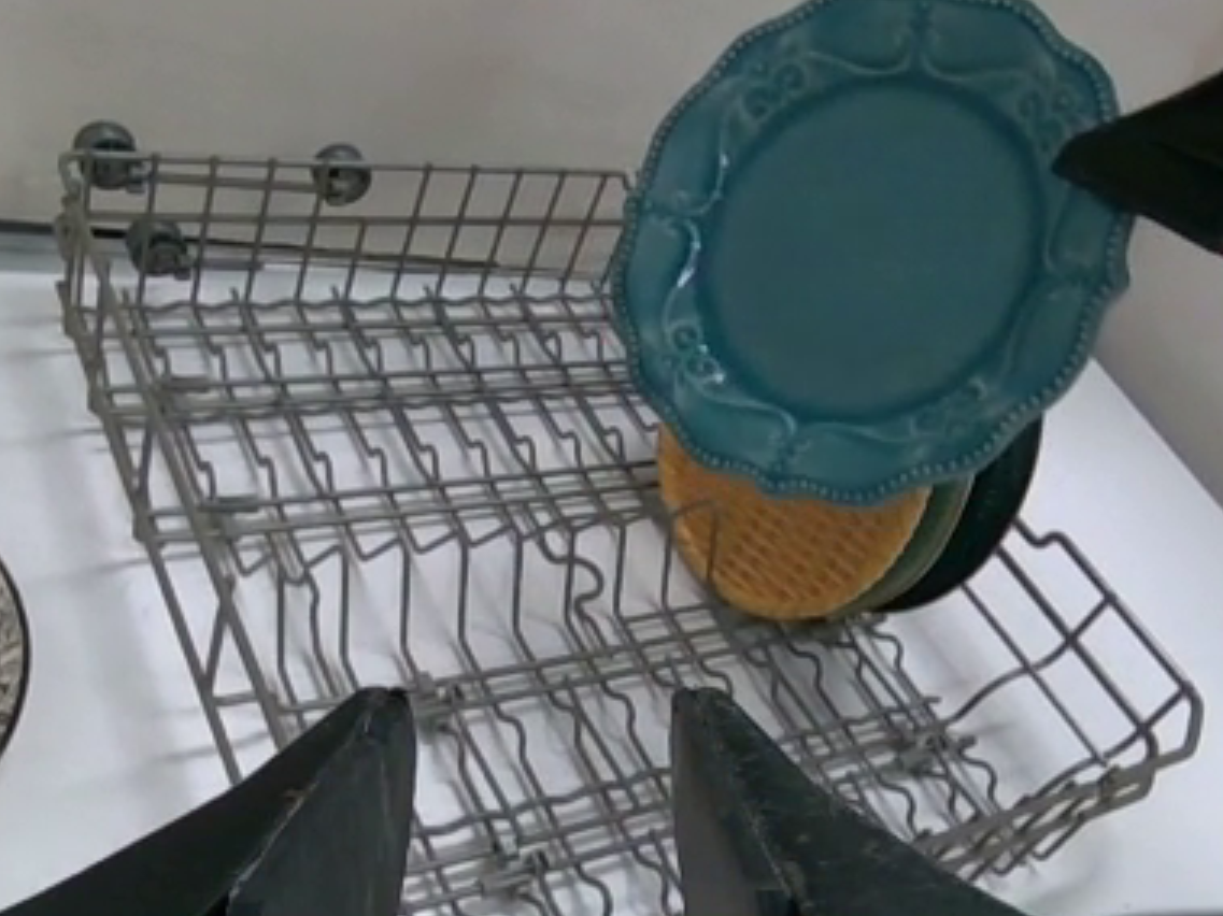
### Is the scalloped teal plate at (x=866, y=285) narrow enough to fit in the gripper, which opens to 30 cm? Answer yes or no.
yes

### In this photo, which way must the dish rack at (x=375, y=424) travel vertically to reach the scalloped teal plate at (x=866, y=285): up or down?
up

### Which direction, right or left, would a robot push the dish rack at (x=375, y=424) to get it to the scalloped teal plate at (x=866, y=285)?
right

